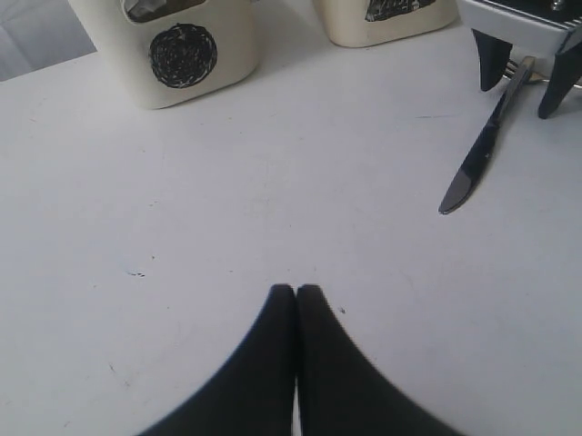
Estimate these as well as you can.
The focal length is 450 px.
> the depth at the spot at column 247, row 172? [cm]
It's about 38.1 centimetres away.
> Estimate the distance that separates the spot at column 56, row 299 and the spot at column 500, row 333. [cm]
The distance is about 28.6 centimetres.
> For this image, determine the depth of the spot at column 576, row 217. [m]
Its depth is about 0.285 metres.
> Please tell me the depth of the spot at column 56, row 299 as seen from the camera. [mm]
Estimated at 317 millimetres.
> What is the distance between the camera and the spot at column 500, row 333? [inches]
Its depth is about 9.5 inches.
